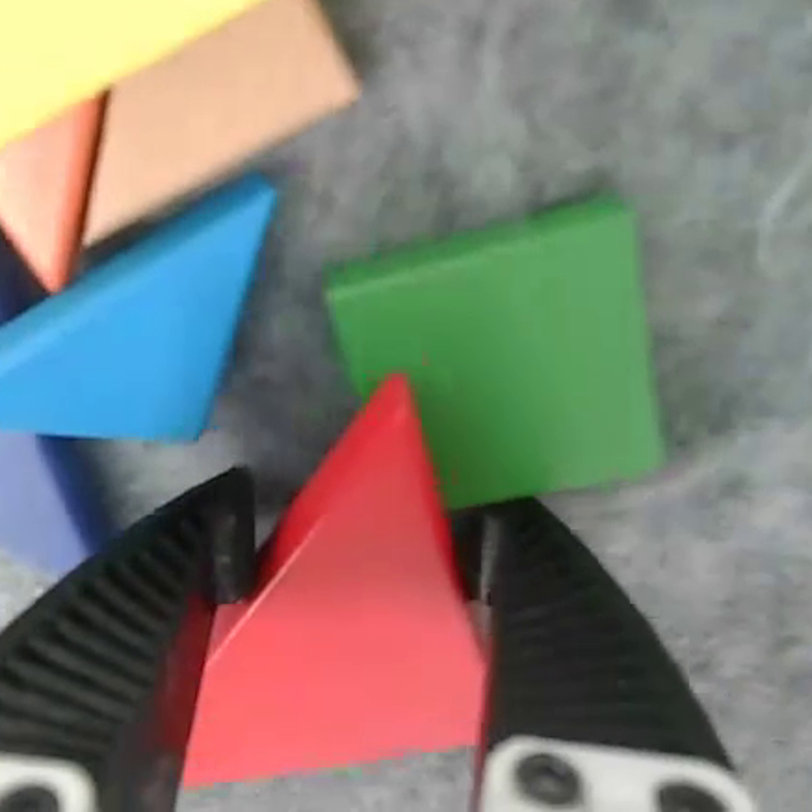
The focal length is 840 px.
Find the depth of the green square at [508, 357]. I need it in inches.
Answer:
3.9 inches.
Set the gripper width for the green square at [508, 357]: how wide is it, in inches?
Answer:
1.4 inches.
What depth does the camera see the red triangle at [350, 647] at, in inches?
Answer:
4.6 inches.
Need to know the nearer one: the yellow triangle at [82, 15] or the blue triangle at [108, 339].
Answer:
The yellow triangle.
